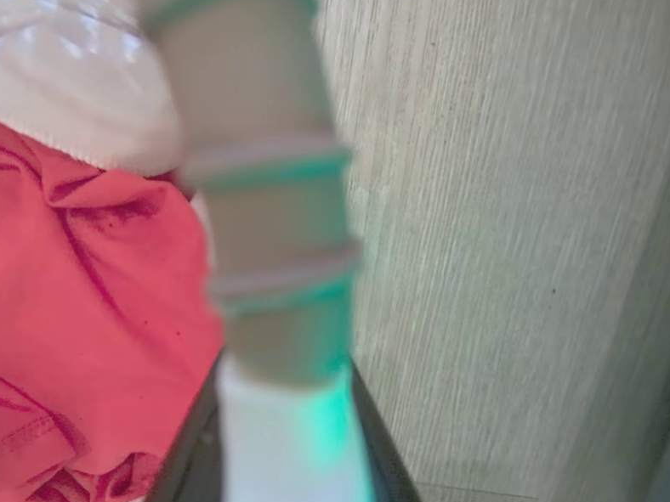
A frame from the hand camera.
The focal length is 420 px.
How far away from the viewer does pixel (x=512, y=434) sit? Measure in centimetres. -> 24.6 centimeters
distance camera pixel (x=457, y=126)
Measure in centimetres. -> 19.9 centimeters
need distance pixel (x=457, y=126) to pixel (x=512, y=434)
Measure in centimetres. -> 17.0 centimeters
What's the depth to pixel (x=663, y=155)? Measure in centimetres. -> 20.0 centimeters
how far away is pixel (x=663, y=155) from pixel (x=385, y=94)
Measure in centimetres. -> 12.5 centimeters
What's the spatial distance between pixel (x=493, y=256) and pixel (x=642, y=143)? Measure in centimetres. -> 7.9 centimeters
